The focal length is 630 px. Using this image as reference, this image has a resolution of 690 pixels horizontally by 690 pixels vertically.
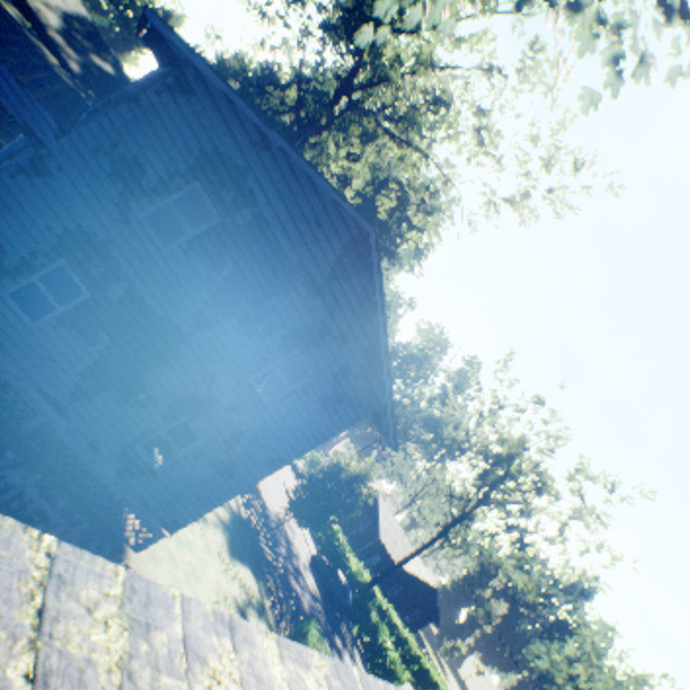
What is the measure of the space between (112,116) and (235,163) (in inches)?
108

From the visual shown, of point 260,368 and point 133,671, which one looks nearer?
point 133,671

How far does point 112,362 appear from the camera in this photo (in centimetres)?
1546

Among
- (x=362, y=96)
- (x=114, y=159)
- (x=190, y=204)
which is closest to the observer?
(x=114, y=159)

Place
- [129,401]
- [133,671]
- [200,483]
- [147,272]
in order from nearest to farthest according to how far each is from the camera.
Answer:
1. [133,671]
2. [147,272]
3. [129,401]
4. [200,483]

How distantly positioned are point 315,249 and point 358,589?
37060 mm

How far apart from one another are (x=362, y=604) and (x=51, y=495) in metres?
37.6

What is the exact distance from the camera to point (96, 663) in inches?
98.4

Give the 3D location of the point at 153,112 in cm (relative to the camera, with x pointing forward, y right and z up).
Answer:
(1364, -412, 498)

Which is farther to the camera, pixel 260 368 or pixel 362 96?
pixel 362 96

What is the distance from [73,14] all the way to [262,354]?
31.8 metres

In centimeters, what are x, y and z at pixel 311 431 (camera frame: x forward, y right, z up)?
(1804, -97, -251)

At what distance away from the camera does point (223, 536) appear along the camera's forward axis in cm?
2743

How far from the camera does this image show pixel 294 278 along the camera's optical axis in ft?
52.7

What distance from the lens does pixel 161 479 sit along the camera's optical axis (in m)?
17.1

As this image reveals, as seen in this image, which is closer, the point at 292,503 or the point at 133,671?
the point at 133,671

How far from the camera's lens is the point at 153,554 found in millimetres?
19110

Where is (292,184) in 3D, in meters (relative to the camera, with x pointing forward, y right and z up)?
(15.14, -1.27, 3.82)

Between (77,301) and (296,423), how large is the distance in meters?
6.61

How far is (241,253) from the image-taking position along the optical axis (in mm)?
15401

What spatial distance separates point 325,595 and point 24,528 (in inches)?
1651

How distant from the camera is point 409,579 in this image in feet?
212

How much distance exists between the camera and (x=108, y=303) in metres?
14.9
